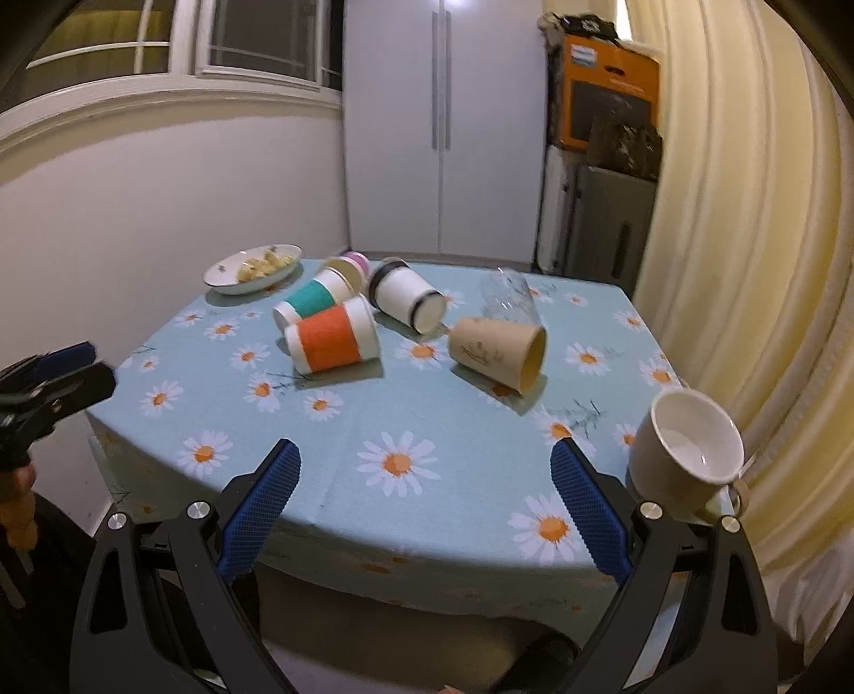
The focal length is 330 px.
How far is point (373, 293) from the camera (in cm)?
41.8
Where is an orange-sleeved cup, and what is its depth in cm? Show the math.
Pixel: (339, 336)
Opposite edges: (324, 311), (340, 365)
Apparent size = √((340 − 324)² + (365 − 311)²) = 56 px
True size ≈ 5.9 cm
Depth = focal length × true size ÷ apparent size = 330 × 5.9 ÷ 56 = 34.8 cm
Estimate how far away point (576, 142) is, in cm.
101.5
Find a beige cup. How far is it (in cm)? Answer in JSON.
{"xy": [502, 350], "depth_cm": 29.6}
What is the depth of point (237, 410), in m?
0.298
